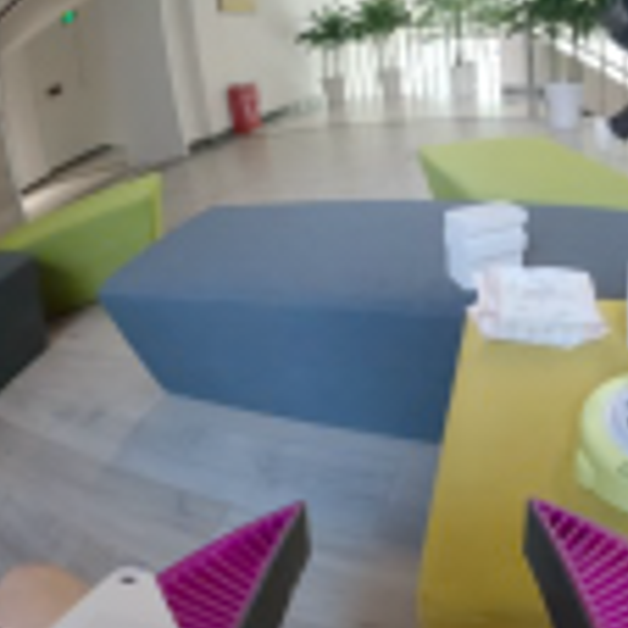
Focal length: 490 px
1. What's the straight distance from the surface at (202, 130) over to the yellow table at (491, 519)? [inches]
That's roughly 209.4 inches.
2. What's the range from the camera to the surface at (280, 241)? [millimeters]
1010 millimeters.
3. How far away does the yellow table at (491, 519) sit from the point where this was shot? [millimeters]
Around 329 millimeters.
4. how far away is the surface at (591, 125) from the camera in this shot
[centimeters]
It's about 352.0 centimeters away.
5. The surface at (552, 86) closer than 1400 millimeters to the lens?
no
